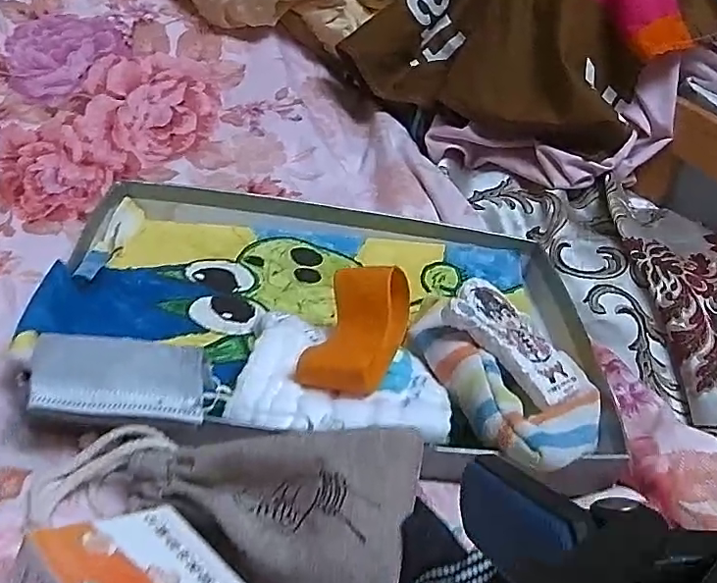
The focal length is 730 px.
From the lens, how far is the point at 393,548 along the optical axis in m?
0.286

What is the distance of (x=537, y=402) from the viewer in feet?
1.344

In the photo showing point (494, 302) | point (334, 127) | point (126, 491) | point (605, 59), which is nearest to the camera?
point (126, 491)

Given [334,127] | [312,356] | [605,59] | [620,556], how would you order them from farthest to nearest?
[334,127], [605,59], [312,356], [620,556]

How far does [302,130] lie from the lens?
27.63 inches

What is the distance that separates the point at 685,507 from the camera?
38.6 cm

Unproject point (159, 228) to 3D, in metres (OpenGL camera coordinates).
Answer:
(-0.155, 0.050, -0.559)

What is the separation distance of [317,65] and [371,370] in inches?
20.31

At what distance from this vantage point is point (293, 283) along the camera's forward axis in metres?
0.539

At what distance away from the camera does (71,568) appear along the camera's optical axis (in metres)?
0.247

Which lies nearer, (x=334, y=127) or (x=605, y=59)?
(x=605, y=59)

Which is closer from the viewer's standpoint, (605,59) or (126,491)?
(126,491)

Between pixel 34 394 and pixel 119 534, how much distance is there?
9.1cm

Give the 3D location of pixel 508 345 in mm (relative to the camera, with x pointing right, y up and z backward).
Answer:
(89, -32, -425)

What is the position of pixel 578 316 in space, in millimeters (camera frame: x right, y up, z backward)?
(161, -18, -519)

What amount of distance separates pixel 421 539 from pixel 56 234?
38.0 centimetres

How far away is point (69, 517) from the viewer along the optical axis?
0.310 metres

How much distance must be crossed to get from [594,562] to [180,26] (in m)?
0.762

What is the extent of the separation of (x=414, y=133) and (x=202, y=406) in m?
0.490

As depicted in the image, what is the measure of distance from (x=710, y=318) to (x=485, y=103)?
307 mm

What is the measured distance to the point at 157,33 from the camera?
725 mm

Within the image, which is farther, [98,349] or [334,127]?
[334,127]

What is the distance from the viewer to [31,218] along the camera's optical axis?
21.54 inches
